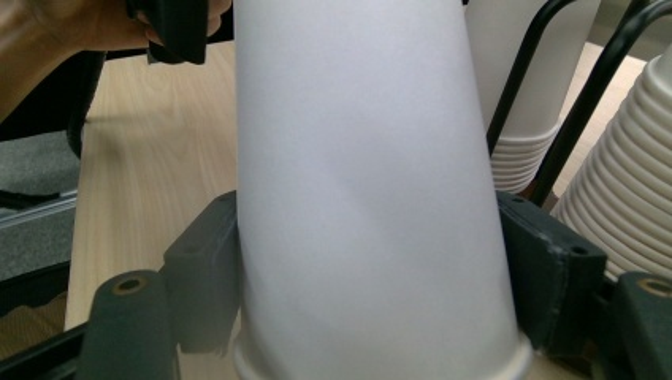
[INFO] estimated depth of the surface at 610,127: 14 centimetres.
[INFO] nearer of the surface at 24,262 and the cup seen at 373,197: The cup seen at 373,197.
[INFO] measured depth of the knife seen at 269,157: Not in frame.
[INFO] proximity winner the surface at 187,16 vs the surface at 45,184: The surface at 187,16.
